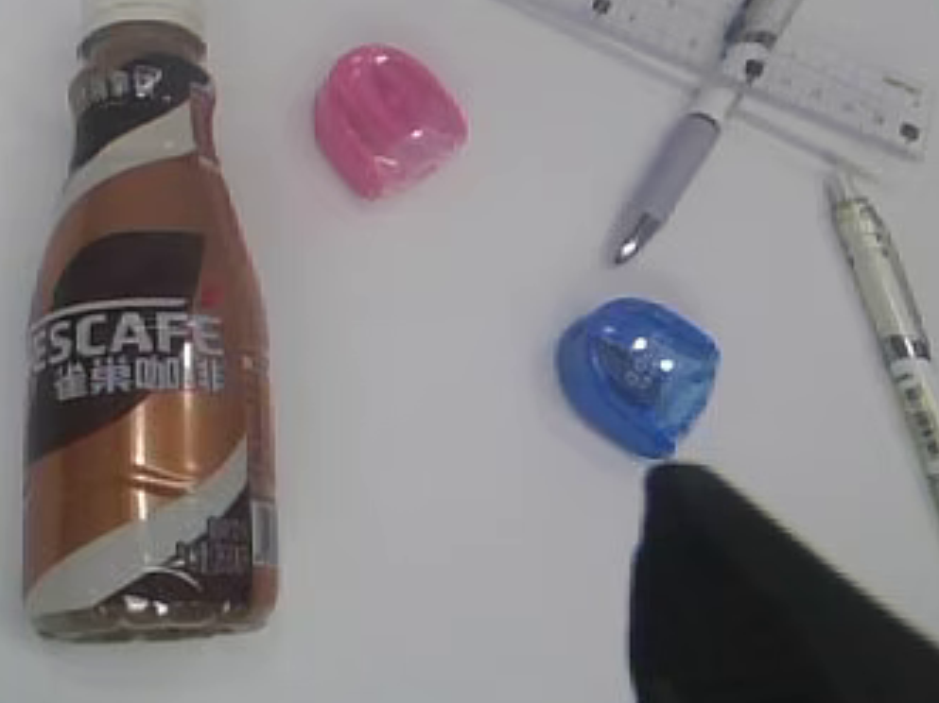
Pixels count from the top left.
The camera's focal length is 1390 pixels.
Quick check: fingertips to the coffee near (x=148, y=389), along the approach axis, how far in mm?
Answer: 167 mm.
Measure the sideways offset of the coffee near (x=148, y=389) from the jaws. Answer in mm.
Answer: Left by 30 mm.
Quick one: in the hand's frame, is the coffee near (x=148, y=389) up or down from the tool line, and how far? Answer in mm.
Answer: Down by 74 mm.
